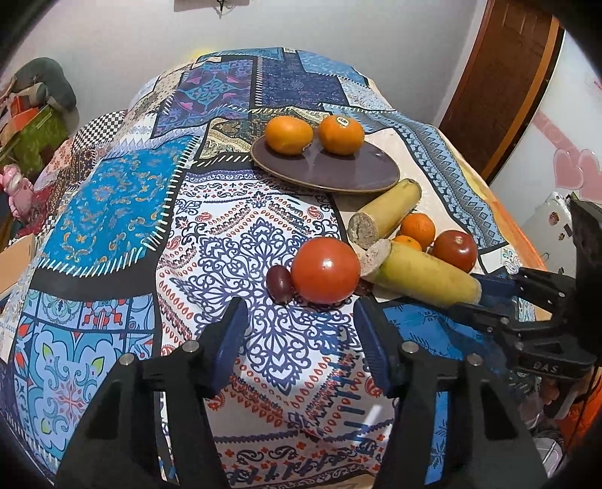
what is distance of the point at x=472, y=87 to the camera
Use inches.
It's about 49.9 in away.

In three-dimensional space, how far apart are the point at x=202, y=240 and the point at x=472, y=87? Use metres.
That's roughly 2.365 m.

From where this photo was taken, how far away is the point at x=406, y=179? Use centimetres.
I'd estimate 24.5 cm.

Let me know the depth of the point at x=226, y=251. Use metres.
0.178 m from the camera.

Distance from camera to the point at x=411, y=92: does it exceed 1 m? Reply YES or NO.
YES

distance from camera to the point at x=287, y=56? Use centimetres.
That's 51.8 cm.

